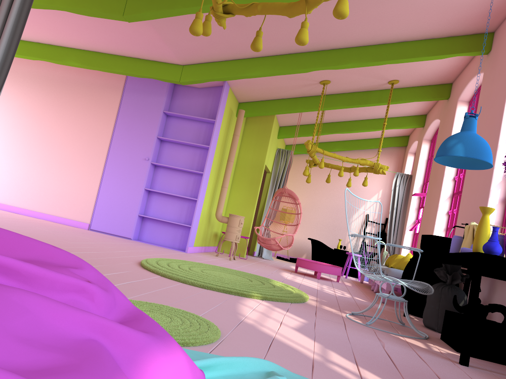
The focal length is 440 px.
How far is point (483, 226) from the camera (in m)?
3.462
